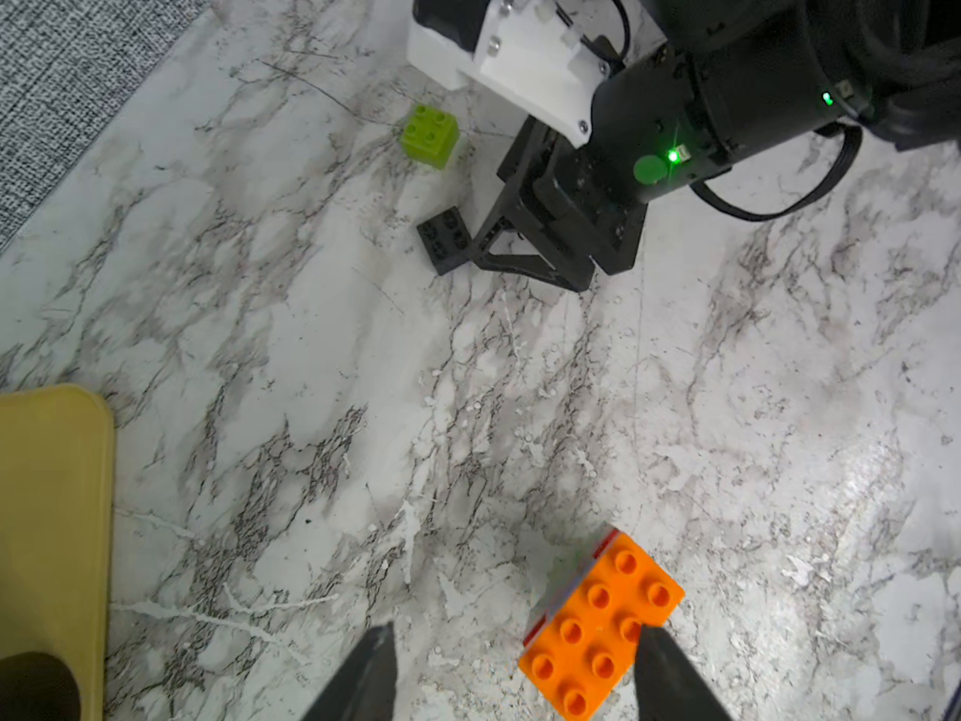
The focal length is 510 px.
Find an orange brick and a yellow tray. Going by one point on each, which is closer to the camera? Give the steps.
Orange brick: pixel (578, 655), depth ≈ 19.0 cm
Yellow tray: pixel (13, 579), depth ≈ 32.4 cm
Compare the depths: 19.0 < 32.4
Closer to the camera: orange brick
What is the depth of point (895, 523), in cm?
30.4
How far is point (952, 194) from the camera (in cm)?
34.2
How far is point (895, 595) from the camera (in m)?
0.296
